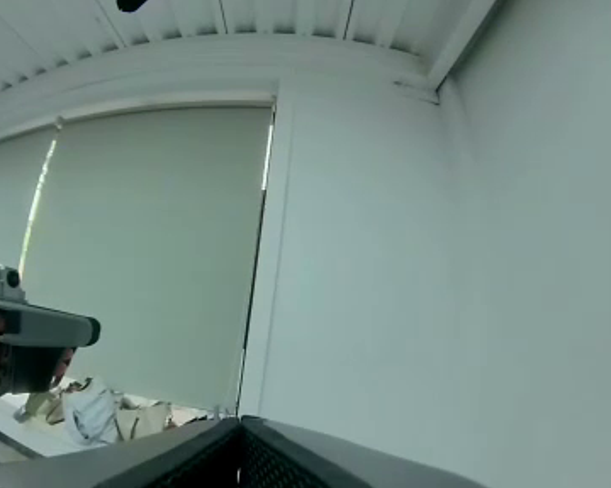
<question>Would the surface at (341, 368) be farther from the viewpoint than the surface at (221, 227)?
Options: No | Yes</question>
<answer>No</answer>
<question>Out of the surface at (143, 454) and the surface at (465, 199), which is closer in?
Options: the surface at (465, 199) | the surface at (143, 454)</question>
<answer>the surface at (143, 454)</answer>
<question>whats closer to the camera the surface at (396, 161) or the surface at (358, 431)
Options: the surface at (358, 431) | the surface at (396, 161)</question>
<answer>the surface at (358, 431)</answer>
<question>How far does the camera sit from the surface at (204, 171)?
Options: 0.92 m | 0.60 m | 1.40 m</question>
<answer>1.40 m</answer>
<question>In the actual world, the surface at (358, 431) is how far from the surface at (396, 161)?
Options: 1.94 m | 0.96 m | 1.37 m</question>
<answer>1.37 m</answer>
